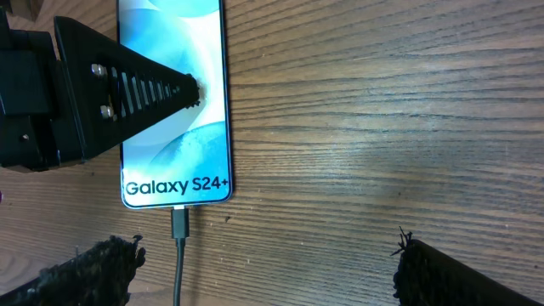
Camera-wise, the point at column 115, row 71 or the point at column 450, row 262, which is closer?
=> the point at column 450, row 262
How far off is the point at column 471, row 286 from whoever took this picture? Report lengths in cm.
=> roughly 6.4 cm
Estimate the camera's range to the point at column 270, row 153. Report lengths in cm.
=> roughly 19.4 cm
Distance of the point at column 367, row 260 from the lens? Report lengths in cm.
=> roughly 16.8 cm
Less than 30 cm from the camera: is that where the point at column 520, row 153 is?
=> yes
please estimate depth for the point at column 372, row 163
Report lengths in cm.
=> roughly 16.9 cm
